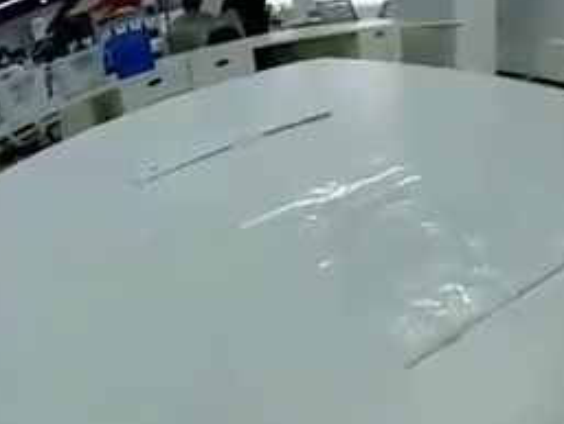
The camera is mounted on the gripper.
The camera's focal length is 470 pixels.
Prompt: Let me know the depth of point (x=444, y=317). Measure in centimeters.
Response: Estimated at 24.4 centimeters.

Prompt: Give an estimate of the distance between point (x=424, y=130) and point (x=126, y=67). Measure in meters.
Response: Just about 2.185 meters.

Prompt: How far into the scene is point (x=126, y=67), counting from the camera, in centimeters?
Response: 235.5 centimeters, roughly.

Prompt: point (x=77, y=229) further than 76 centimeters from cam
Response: no

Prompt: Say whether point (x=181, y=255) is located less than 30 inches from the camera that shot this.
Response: yes

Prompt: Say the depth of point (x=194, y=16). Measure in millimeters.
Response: Around 4010 millimeters.

